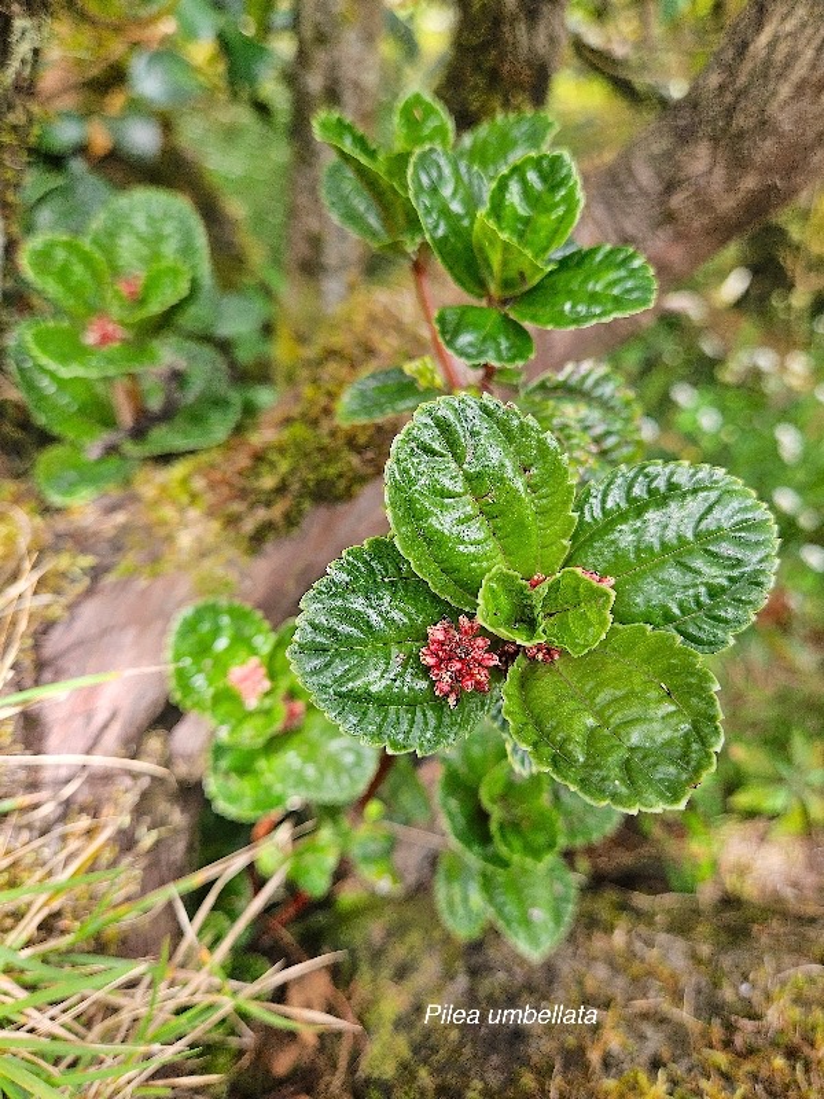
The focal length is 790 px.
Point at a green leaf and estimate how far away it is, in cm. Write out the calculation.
Location: (376, 651)
Edges: (335, 561), (423, 753)
Apparent span = sqrt((423 - 335)^2 + (753 - 561)^2) = 211 px
True span: about 3.8 cm
Distance from the camera = focal length * true span / apparent span = 790 * 3.8 / 211 = 14.2 cm
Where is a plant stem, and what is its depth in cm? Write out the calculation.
Location: (431, 323)
Edges: (414, 258), (453, 392)
Apparent span = sqrt((453 - 414)^2 + (392 - 258)^2) = 140 px
True span: about 3.4 cm
Distance from the camera = focal length * true span / apparent span = 790 * 3.4 / 140 = 19.2 cm
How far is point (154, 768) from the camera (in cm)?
21.0
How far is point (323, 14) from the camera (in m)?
0.260
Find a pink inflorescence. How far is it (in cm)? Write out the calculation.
Location: (458, 658)
Edges: (448, 618), (453, 706)
Apparent span = sqrt((453 - 448)^2 + (706 - 618)^2) = 88 px
True span: about 1.6 cm
Distance from the camera = focal length * true span / apparent span = 790 * 1.6 / 88 = 14.4 cm
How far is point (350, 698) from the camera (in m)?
0.137
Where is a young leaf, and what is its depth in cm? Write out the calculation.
Location: (620, 719)
Edges: (504, 699), (721, 735)
Apparent span = sqrt((721 - 504)^2 + (735 - 699)^2) = 220 px
True span: about 3.7 cm
Distance from the camera = focal length * true span / apparent span = 790 * 3.7 / 220 = 13.3 cm
